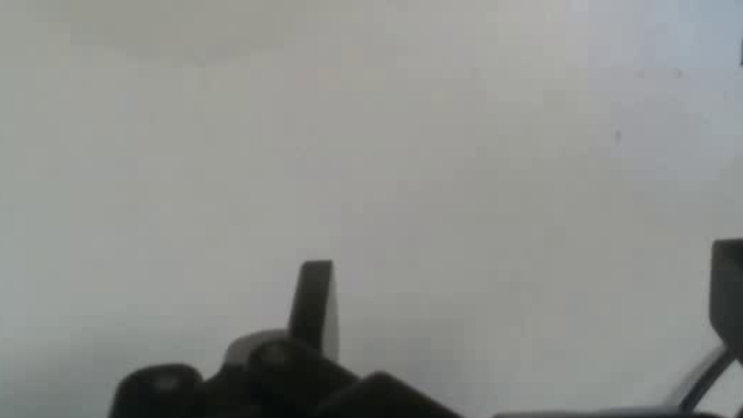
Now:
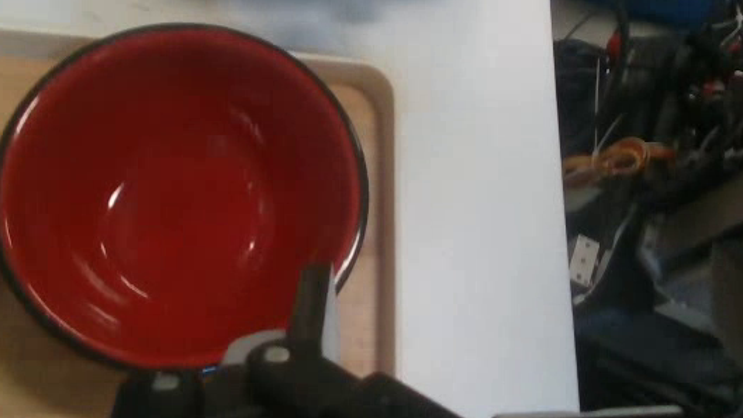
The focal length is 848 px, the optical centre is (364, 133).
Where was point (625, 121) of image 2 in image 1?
out of view
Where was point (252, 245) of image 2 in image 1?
out of view
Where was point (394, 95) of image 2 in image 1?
out of view
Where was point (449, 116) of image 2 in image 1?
out of view
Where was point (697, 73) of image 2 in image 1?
out of view
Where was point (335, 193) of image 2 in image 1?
out of view
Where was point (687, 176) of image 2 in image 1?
out of view
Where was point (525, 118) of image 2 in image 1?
out of view
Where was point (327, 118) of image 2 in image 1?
out of view
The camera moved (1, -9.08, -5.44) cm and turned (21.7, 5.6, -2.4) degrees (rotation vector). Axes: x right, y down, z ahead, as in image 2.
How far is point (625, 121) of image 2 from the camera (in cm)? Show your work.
Same point in image 1: out of view, so can't triangulate
Depth by eye ≈ 80.8 cm
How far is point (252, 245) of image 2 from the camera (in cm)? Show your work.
Same point in image 1: out of view, so can't triangulate
Depth by eye ≈ 40.3 cm
